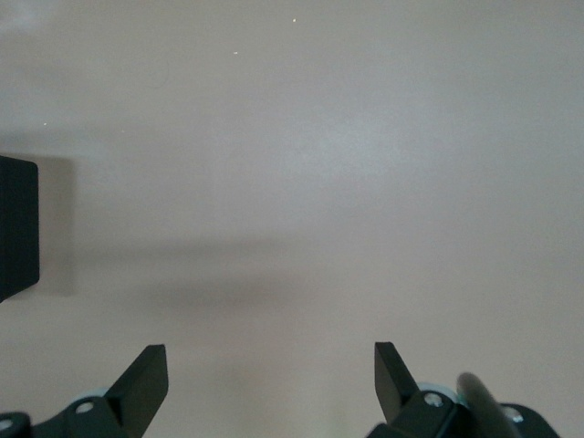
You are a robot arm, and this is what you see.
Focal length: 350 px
Tell me if the point at (382, 347) is farther away than the point at (1, 168). (yes/no)
no

So is the point at (26, 241) further from the camera than 93 centimeters, would you say? (yes/no)
no

Quick check: how far is the point at (200, 183) from the point at (26, 241)?
About 30.4 centimeters apart.

What distance separates the point at (202, 151) from the point at (159, 165)?
approx 8.1 centimeters

